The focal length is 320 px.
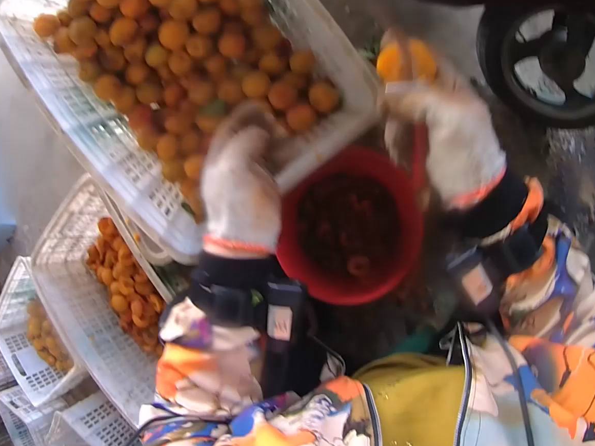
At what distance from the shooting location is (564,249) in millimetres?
199

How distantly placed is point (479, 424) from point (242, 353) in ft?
0.695

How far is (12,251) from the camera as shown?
3.315 ft

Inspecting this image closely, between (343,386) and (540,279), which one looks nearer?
(540,279)

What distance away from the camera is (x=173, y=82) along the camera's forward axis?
0.510m

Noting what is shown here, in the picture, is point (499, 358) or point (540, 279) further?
point (499, 358)

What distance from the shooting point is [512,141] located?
0.685 meters

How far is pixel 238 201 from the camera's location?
10.34 inches

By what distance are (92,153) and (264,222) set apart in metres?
0.275

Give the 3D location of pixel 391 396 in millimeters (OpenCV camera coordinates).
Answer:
(85, 159, 245)

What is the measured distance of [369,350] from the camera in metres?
0.762

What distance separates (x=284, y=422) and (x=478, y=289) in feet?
0.653

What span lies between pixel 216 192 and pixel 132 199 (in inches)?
7.65

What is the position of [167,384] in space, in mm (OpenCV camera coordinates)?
(-128, 164, 266)

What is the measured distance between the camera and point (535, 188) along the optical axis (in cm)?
20.6

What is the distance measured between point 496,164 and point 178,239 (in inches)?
15.48

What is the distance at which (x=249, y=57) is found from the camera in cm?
47.4

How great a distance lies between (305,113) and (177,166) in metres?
0.236

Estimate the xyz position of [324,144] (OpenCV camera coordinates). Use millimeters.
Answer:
(35, -99, 387)

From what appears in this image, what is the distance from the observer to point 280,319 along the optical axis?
0.899ft
